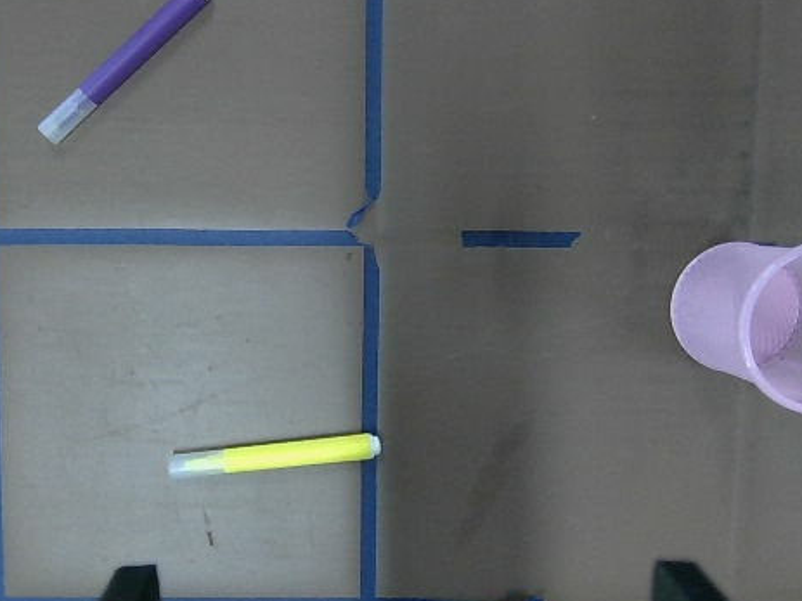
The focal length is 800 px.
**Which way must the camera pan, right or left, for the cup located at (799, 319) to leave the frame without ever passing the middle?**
left

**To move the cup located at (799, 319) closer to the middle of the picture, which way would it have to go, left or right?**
left

